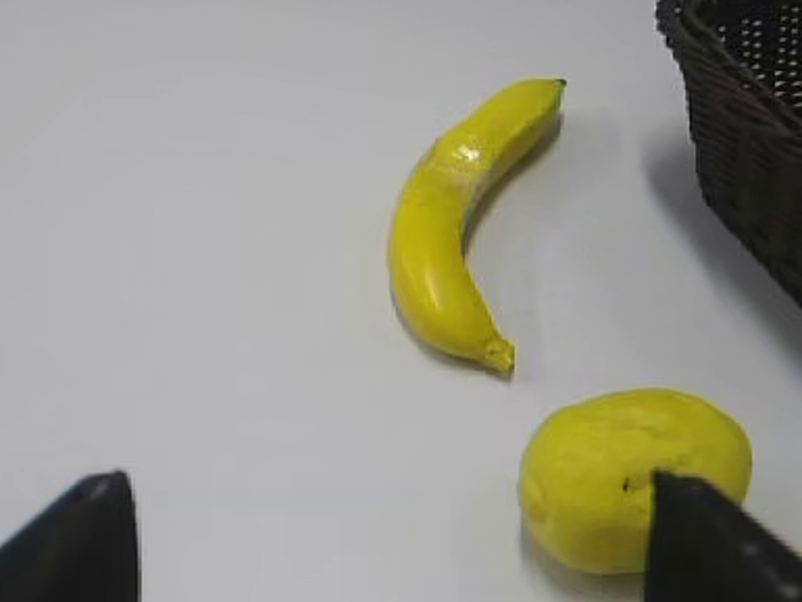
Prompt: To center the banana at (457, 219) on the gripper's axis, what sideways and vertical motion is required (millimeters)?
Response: 34 millimeters to the right, then 69 millimeters down

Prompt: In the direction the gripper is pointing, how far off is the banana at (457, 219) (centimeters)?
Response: Roughly 35.4 centimeters

